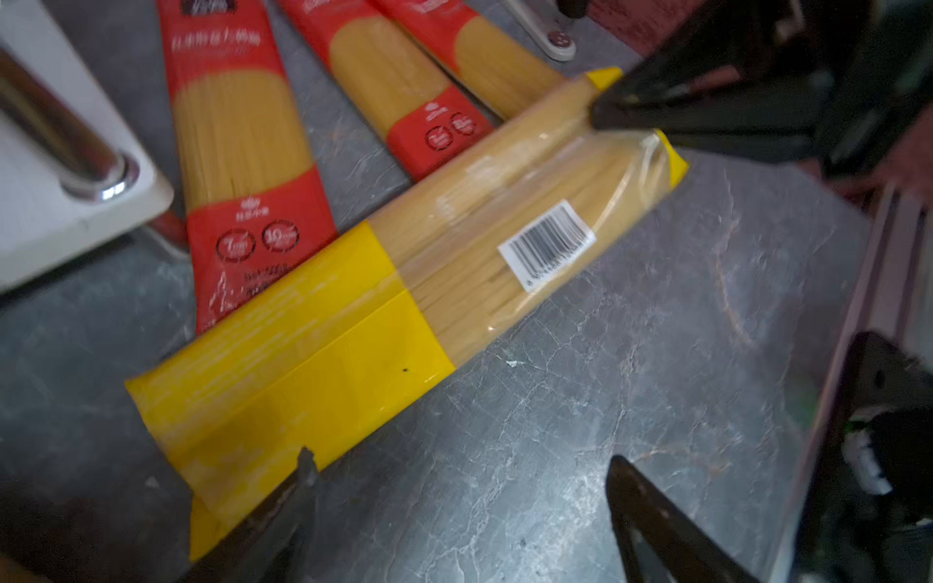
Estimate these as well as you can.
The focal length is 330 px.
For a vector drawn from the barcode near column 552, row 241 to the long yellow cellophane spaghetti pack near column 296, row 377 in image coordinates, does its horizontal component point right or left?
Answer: left
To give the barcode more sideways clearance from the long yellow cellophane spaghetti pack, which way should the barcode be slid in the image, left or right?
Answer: right
